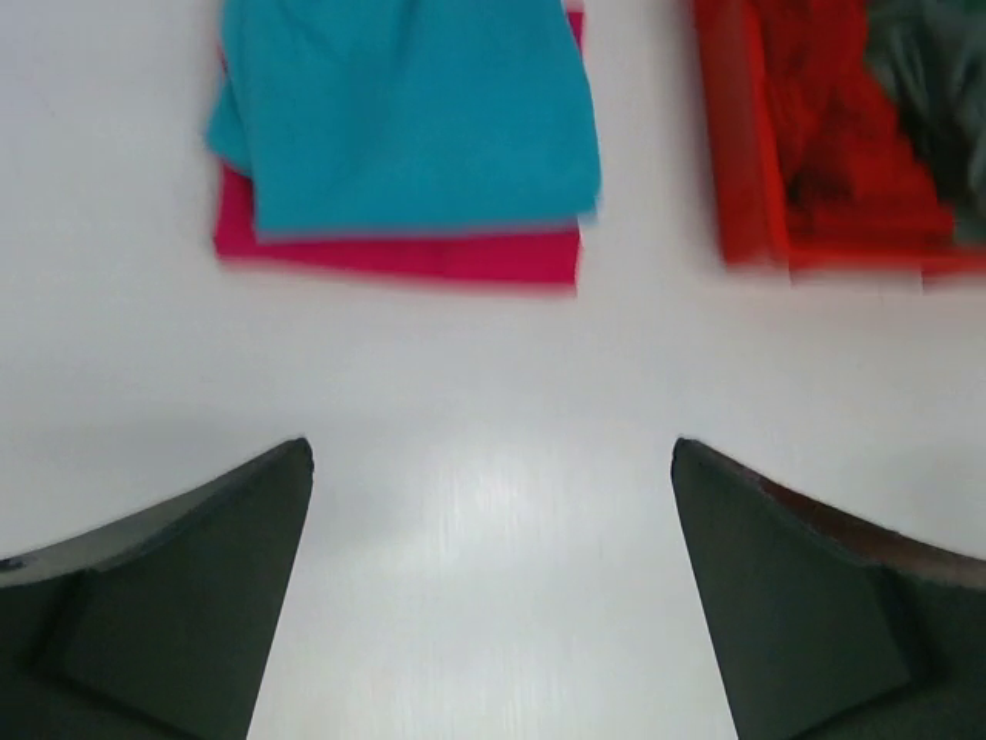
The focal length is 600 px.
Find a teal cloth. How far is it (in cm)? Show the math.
Pixel: (429, 116)
Edges: (211, 117), (593, 117)
Apparent size = 593 - 211 = 382 px
Actual size: about 24.6 cm
Distance from the camera = focal length * actual size / apparent size = 600 * 24.6 / 382 = 38.6 cm
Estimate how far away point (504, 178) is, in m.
0.373
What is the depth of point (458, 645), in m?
0.392
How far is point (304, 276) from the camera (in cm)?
39.7
